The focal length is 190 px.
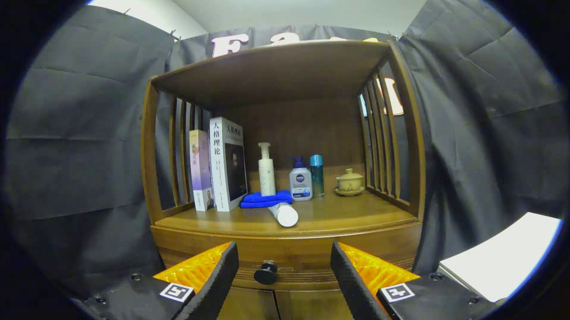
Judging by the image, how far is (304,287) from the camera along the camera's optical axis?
279mm

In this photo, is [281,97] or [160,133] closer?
[281,97]

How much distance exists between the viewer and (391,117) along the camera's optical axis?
0.374 m

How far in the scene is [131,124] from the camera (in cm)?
77.4

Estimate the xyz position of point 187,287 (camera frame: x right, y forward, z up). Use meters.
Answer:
(-0.048, 0.064, -0.069)

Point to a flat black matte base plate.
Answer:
(134, 305)

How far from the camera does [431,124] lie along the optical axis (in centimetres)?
86.9

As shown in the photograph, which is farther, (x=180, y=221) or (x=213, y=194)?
(x=213, y=194)

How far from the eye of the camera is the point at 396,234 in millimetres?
266

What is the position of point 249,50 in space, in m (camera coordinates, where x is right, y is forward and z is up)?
(-0.074, 0.336, 0.259)

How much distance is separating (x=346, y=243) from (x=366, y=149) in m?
0.407

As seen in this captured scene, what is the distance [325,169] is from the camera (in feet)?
2.095

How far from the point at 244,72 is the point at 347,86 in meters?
0.313

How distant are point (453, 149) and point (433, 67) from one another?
688mm

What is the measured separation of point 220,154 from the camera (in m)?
0.465

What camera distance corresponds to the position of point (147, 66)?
87.3 centimetres

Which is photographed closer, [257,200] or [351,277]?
[351,277]

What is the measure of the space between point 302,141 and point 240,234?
428 mm
